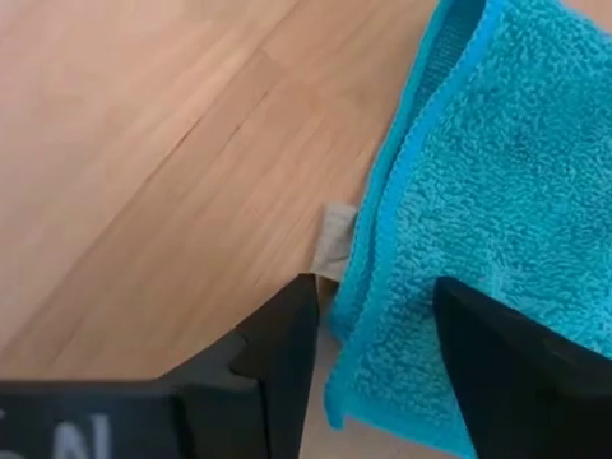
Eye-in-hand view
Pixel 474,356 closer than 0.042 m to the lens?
No.

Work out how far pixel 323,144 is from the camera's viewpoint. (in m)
Around 0.105 m.

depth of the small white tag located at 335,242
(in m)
Around 0.104 m.

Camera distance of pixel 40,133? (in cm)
Around 9.2 cm.

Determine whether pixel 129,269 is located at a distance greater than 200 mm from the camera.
No.

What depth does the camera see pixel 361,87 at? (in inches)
Around 4.3 in.

